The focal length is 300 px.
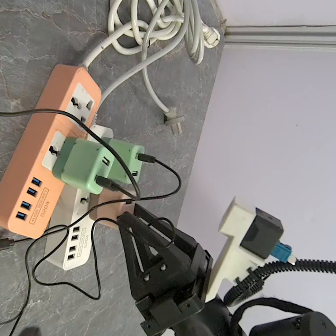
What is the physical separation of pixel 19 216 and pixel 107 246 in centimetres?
23.2

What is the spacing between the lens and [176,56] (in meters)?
0.538

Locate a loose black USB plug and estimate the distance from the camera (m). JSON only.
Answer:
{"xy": [0, 245], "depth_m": 0.263}

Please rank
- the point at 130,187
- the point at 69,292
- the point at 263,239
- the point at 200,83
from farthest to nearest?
1. the point at 200,83
2. the point at 69,292
3. the point at 130,187
4. the point at 263,239

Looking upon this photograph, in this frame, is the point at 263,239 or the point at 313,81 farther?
the point at 313,81

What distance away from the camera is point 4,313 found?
287 mm

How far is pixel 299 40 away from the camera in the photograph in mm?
747

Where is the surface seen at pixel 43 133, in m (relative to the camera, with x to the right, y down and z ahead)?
(-0.114, -0.030, 0.254)

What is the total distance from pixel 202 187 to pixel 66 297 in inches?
19.09

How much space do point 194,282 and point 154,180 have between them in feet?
1.029

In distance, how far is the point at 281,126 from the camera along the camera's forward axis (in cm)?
76.2

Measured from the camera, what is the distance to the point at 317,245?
0.721 metres

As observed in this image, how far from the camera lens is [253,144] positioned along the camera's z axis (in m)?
0.776

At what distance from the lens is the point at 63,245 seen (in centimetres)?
31.6

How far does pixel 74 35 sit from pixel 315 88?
0.611 metres

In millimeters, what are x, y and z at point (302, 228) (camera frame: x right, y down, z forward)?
(288, 125, 731)

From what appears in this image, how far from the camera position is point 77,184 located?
25.7cm
